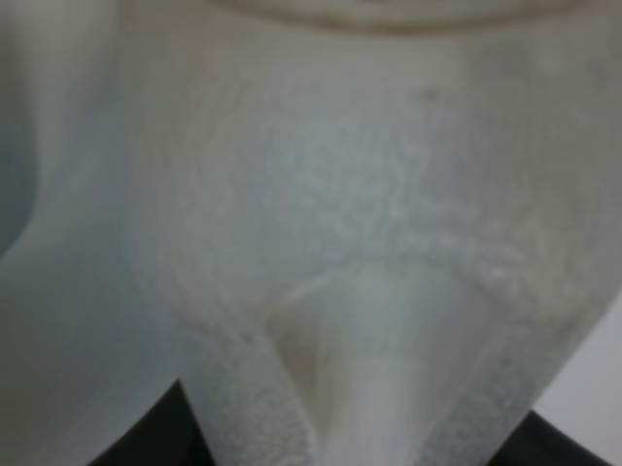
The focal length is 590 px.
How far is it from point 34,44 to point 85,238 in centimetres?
8.3

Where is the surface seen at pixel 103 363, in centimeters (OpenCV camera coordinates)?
(-6.6, 4.1, 18.9)

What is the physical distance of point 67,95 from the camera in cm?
22.7

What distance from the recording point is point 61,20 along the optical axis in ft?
0.78

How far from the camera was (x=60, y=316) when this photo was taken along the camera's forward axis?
7.67 inches

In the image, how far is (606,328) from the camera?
0.24 metres

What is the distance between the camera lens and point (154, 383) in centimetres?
19.6

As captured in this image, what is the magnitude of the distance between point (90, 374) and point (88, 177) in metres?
0.07

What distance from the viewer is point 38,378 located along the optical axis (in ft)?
0.60

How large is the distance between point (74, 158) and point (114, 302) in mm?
60

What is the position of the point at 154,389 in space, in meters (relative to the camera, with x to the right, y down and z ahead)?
(-0.052, 0.051, 0.195)

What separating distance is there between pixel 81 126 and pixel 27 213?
39mm

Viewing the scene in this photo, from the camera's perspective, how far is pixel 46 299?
197 mm

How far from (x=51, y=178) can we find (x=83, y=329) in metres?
0.06

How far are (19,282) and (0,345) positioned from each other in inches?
0.82

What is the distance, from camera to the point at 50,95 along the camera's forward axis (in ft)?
0.75

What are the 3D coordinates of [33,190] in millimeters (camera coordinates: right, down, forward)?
(-98, -15, 211)

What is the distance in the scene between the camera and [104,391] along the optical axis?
7.32 inches
